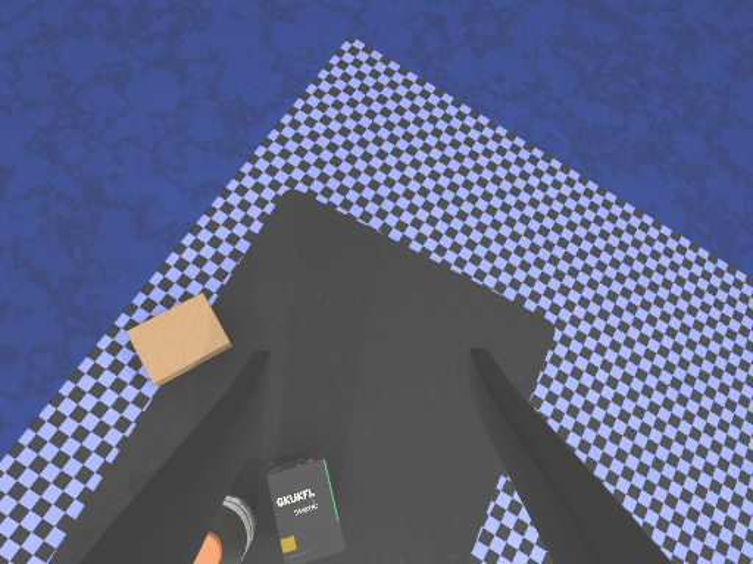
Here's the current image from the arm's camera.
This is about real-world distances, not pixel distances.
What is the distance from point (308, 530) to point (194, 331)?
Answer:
25 centimetres
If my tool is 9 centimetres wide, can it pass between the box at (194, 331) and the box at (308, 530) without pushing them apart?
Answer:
Yes
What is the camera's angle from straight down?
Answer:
19 deg
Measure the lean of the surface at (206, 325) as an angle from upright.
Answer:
90 deg
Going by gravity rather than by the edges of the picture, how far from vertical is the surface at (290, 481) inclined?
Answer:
90 deg
